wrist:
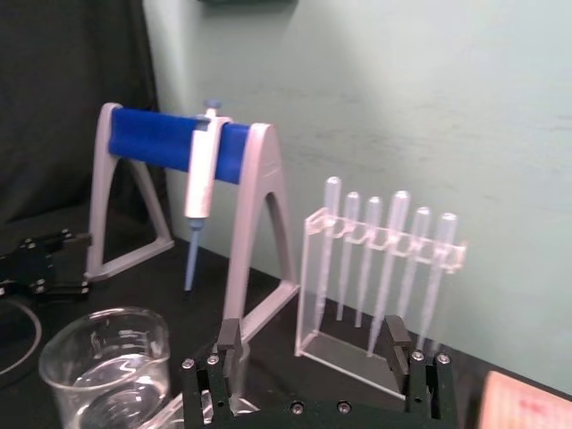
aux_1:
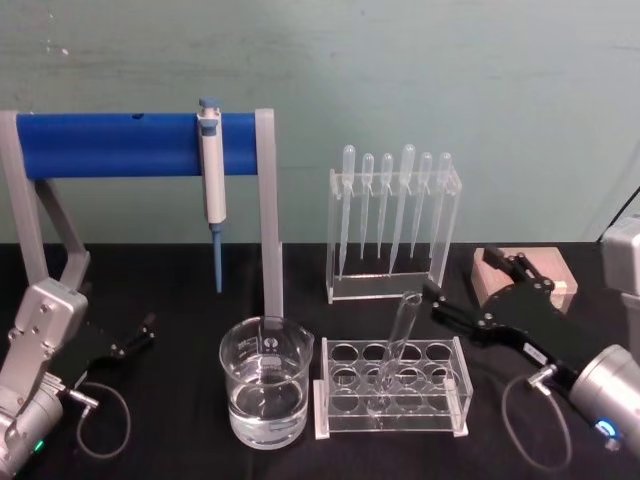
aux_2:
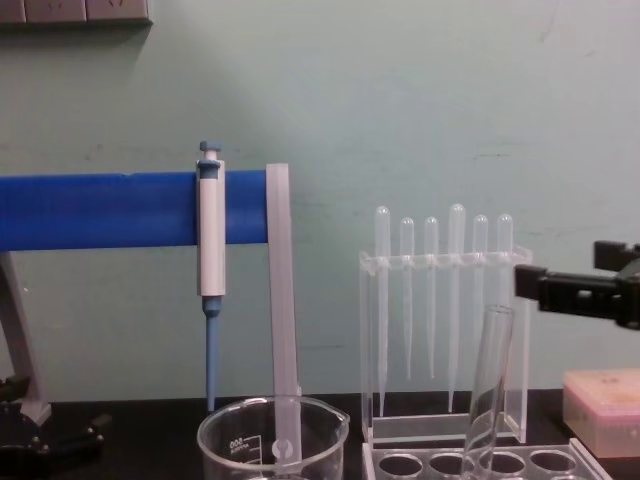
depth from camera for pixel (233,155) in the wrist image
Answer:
42.0 cm
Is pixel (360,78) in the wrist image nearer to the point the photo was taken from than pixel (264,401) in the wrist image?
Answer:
No
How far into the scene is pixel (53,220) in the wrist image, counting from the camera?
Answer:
78.5 cm
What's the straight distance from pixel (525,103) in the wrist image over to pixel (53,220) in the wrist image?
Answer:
96.6 cm
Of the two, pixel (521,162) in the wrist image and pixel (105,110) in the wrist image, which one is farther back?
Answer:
Pixel (521,162) in the wrist image
